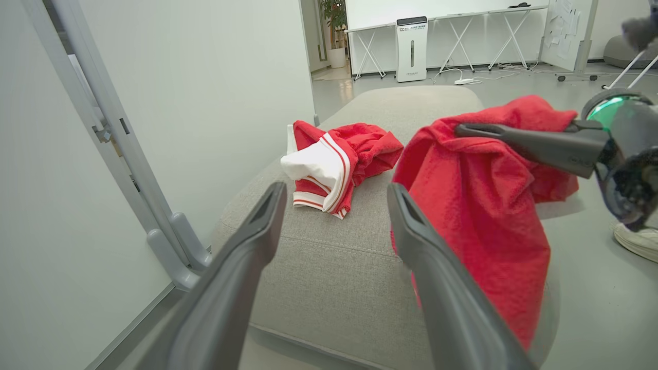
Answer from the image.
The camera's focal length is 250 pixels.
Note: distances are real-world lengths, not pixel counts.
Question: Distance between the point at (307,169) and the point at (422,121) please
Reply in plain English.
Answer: The 3D distance between the point at (307,169) and the point at (422,121) comes to 38.8 cm.

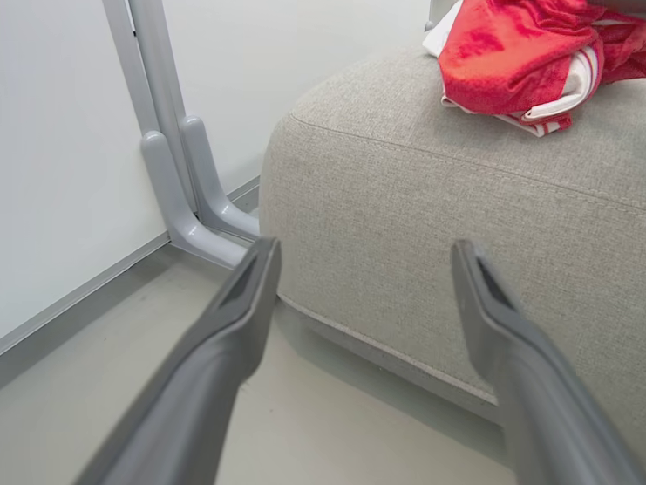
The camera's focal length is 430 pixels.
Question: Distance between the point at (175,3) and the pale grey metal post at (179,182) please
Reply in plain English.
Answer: The 3D distance between the point at (175,3) and the pale grey metal post at (179,182) comes to 23.5 cm.

